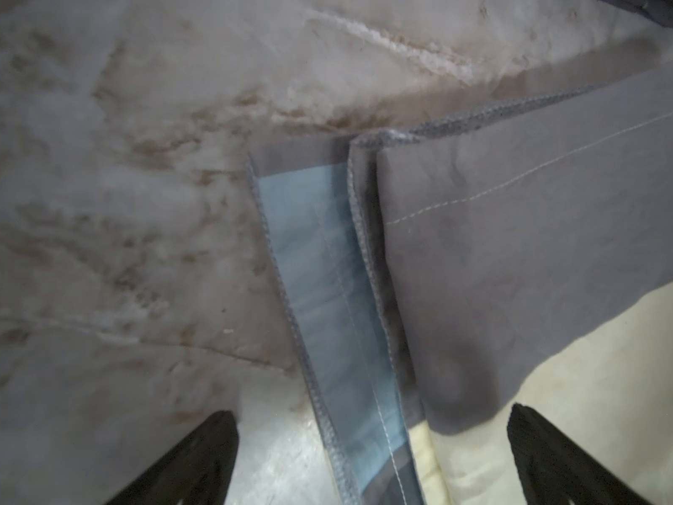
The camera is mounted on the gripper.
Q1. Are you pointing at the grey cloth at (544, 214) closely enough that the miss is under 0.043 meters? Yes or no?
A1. no

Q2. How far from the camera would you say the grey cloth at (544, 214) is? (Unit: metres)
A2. 0.120 meters

